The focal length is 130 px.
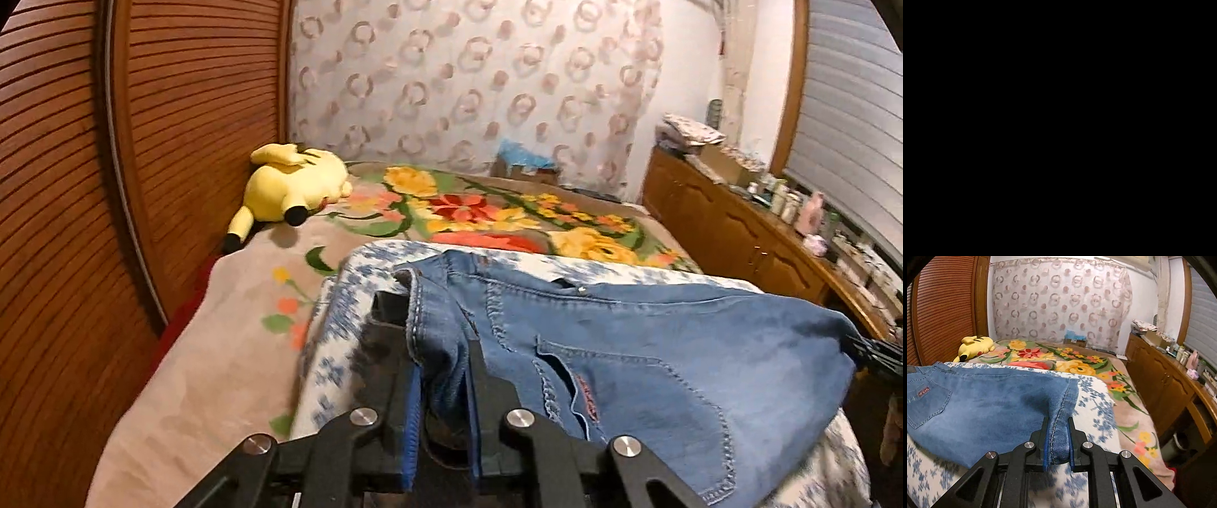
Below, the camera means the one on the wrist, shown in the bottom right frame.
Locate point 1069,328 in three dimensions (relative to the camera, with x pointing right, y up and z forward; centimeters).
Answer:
(10.7, 79.2, 182.0)

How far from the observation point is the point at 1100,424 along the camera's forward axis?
20.0 cm

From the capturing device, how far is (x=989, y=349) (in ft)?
3.379

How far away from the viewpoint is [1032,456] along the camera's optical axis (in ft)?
0.221

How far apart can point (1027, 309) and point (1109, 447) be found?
2016 millimetres

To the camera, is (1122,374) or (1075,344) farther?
(1075,344)

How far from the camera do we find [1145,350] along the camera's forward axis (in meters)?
1.338

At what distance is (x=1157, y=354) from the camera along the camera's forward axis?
1100 mm

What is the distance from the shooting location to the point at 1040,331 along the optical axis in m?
1.877

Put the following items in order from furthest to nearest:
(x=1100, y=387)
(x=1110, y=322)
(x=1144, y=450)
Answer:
(x=1110, y=322), (x=1144, y=450), (x=1100, y=387)

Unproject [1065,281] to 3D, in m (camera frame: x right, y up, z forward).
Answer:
(0.053, 1.410, 1.423)

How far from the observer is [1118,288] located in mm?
1357

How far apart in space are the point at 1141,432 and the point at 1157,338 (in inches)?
49.71

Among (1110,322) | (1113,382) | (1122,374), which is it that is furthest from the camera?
(1110,322)

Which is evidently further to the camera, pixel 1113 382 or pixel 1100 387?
pixel 1113 382

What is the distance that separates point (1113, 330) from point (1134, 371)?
666 millimetres

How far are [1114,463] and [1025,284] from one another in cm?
211.8

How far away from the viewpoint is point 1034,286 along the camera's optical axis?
148.0 cm

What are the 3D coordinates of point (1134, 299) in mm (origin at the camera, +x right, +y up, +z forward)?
(1068, 1245, 1403)

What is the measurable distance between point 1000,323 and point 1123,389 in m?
2.040

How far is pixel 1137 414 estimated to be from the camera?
0.565 metres

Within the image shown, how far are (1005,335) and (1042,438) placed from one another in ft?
7.340

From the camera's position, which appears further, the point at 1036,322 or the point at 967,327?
the point at 1036,322
